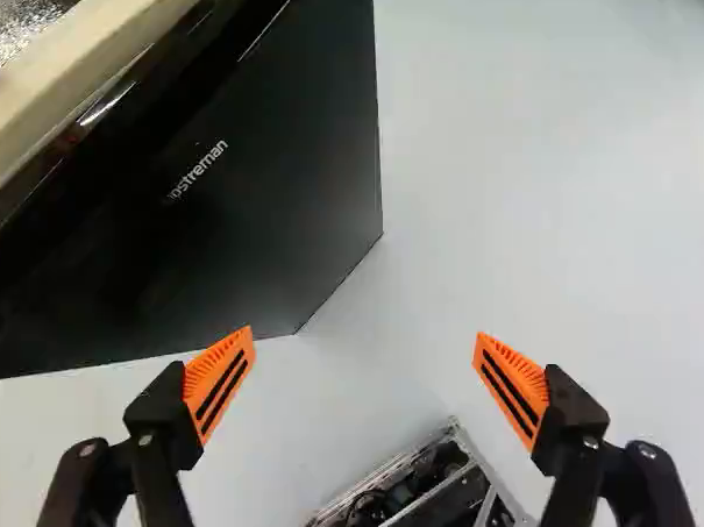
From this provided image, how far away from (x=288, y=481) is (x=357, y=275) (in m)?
0.69

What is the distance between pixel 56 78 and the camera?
0.642ft

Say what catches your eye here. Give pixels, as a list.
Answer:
- door (274, 208)

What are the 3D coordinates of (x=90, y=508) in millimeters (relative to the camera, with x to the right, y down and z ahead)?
(-87, 81, 87)

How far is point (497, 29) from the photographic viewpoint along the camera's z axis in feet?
3.64

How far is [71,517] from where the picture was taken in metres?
0.08

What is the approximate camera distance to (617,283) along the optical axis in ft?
2.83

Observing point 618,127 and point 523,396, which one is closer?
point 523,396

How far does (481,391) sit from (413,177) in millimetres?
761

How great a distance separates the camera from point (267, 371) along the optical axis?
3.047 feet

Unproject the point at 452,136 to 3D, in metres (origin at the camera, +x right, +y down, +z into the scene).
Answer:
(0.372, -0.470, 1.038)

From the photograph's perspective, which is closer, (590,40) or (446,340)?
(446,340)

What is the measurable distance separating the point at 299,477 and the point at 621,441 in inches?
39.05

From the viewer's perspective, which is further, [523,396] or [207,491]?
[207,491]

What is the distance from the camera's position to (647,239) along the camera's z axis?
0.88 metres

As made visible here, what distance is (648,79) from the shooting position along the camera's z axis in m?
0.99

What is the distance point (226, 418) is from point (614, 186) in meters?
1.55

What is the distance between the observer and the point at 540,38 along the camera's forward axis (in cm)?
107.8
